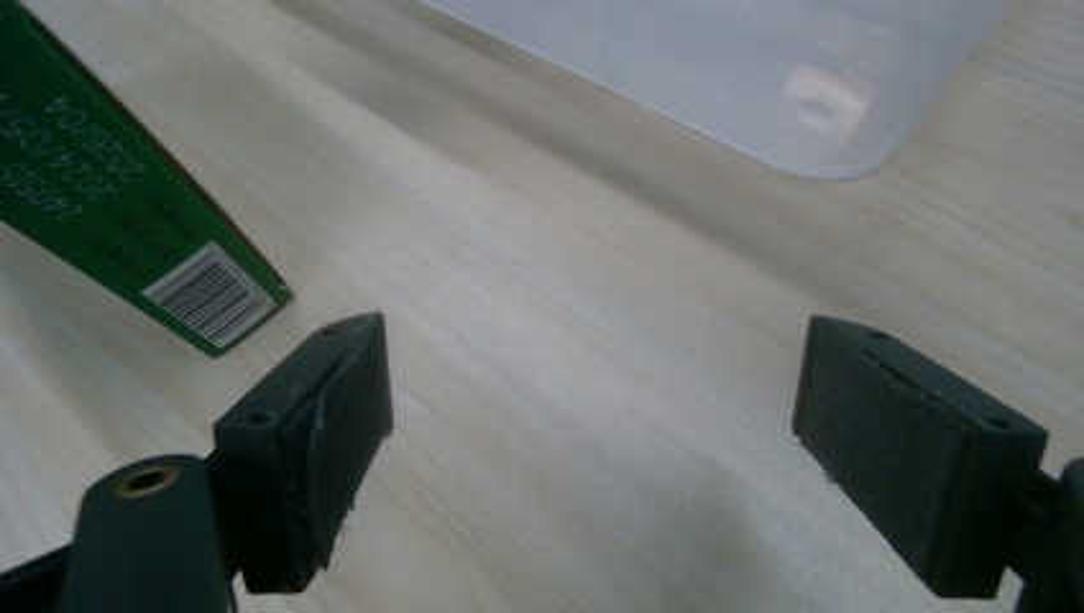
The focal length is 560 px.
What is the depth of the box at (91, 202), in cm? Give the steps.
Actual span ≈ 2.9 cm
Endpoints: (46, 248), (152, 142)
Span in the image = √((152 − 46)² + (248 − 142)²) = 150 px
Depth = focal length × actual span / span in the image = 560 × 2.9 / 150 = 10.8 cm
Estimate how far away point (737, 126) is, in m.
0.19
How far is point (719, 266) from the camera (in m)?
0.16
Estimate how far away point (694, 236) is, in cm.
16.8
